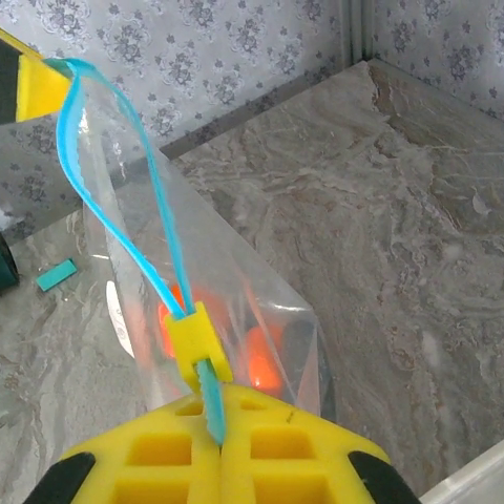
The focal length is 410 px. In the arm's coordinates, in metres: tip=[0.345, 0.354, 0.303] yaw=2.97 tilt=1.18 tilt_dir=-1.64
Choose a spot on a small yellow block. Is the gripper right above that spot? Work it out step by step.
Small yellow block: pixel (192, 335)
Spot straight below the gripper: (221, 407)
Offset right in the picture: about 0.007 m, ignoring height (the point only appears left of the landing spot because of the viewpoint)
Offset up in the picture: about -0.007 m, ignoring height (the point only appears above the landing spot because of the viewpoint)
Picture right, in the arm's axes = (cos(yaw), sin(yaw)) = (cos(2.97), sin(2.97)) = (-0.985, 0.171)
Picture up, in the arm's axes = (-sin(yaw), cos(yaw)) = (-0.171, -0.985)
Move = offset right * picture right + offset up * picture up = 0.007 * (-0.985, 0.171) + (-0.007) * (-0.171, -0.985) = (-0.006, 0.008) m
New position = tip + move = (0.345, 0.354) + (-0.006, 0.008) = (0.339, 0.362) m
Length of the move = sqrt((-0.006)^2 + 0.008^2) = 0.010 m
Lined up (within 0.02 m)? 0.010 < 0.02, so yes
